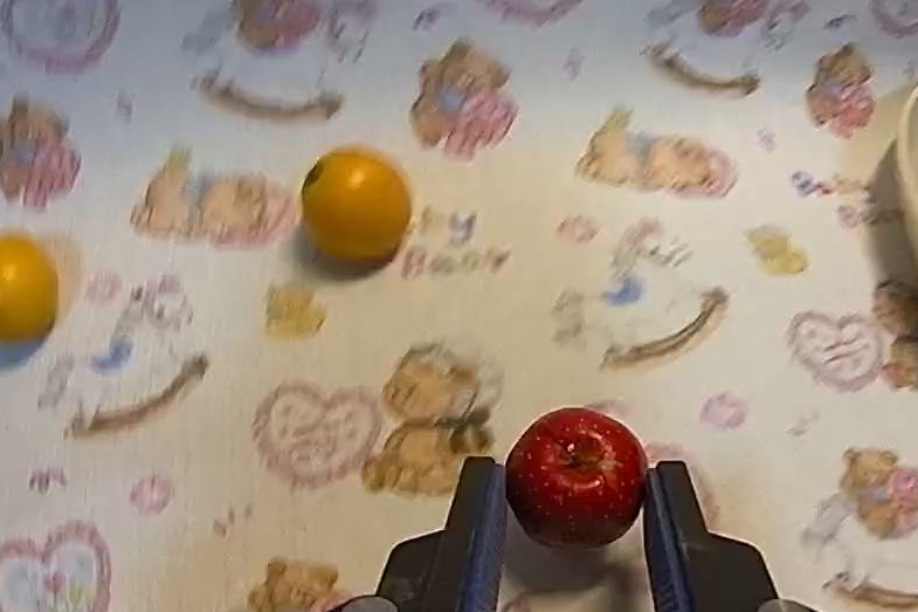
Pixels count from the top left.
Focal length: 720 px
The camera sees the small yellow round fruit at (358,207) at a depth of 16.6 cm.
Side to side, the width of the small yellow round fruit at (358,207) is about 2.7 cm.
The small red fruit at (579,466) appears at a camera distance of 12.2 cm.
